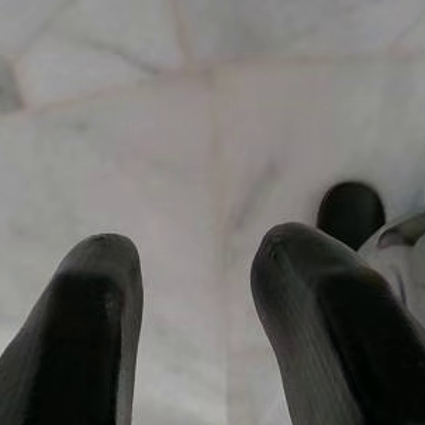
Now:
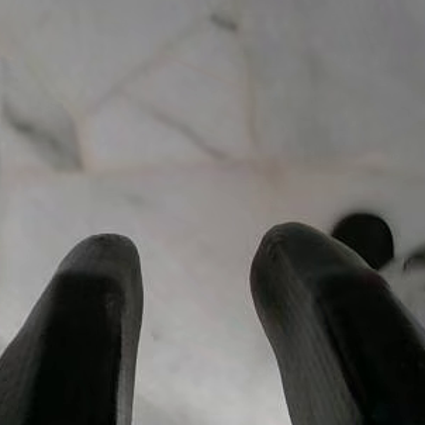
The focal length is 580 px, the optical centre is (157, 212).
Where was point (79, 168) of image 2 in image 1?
[21, 107]
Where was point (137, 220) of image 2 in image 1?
[84, 149]
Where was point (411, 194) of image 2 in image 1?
[341, 76]
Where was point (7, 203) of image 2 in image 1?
out of view
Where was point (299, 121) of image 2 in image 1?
[223, 25]
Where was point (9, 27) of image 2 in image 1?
out of view
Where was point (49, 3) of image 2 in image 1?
out of view
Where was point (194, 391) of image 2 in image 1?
[166, 306]
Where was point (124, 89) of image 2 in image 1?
[53, 23]
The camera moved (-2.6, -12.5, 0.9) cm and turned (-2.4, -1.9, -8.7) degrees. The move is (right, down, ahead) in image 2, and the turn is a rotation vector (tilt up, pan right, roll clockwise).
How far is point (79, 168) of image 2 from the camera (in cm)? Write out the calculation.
Match in image 1: (21, 107)
Lens distortion: small
Corrected for the turn = (21, 107) rotated by (2.4, 1.9, 8.7) degrees = (59, 65)
Disparity in y = 65 − 168 = -103 px
Pixels from centre = 65 − 212 = -147 px
Depth = (focal length × move down − pixels from centre × move ahead) / disparity = (580 × (-12.5) − (-147) × 0.9) / (-103) = (-7250 − (-132.3)) / (-103) = -7117.7 / (-103) = 69.1 cm
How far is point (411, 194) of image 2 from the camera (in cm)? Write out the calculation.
Match in image 1: (341, 76)
Lens distortion: small
Corrected for the turn = (341, 76) rotated by (2.4, 1.9, 8.7) degrees = (385, 80)
Disparity in y = 80 − 194 = -114 px
Pixels from centre = 80 − 212 = -132 px
Depth = (focal length × move down − pixels from centre × move ahead) / disparity = (580 × (-12.5) − (-132) × 0.9) / (-114) = (-7250 − (-118.8)) / (-114) = -7131.2 / (-114) = 62.6 cm
